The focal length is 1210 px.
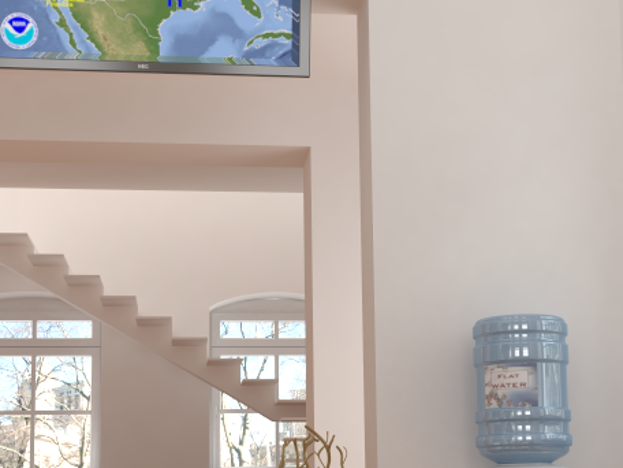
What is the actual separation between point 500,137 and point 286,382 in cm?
851

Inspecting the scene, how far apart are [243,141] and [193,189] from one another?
2.72 m

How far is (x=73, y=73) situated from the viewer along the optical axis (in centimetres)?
754

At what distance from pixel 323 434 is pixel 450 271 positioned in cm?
253

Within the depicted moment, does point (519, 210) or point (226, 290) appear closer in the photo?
point (519, 210)

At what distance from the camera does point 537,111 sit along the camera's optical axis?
207 inches

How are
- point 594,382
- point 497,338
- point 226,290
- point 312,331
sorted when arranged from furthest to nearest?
point 226,290 > point 312,331 > point 594,382 > point 497,338

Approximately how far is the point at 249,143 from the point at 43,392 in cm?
643

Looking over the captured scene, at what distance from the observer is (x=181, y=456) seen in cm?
1106

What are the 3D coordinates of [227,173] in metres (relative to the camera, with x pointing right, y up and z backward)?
(-0.67, 0.48, -9.81)

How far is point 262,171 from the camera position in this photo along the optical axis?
9.78 meters

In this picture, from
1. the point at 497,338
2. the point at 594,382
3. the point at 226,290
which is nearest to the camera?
the point at 497,338

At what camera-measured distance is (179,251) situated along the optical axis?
11.5m

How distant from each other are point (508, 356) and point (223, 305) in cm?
732

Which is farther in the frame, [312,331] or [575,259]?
[312,331]

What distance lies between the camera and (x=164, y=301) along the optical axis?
11.4 m

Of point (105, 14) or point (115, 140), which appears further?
point (115, 140)

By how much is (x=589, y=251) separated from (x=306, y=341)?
300 cm

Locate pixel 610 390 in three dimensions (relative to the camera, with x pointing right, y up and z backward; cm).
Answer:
(126, -66, -503)

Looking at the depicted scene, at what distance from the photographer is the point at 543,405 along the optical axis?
4554 mm

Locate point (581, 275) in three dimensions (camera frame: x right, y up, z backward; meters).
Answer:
(1.15, -0.18, -5.13)

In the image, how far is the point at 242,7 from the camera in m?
5.09

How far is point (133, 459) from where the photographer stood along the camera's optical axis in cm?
1101
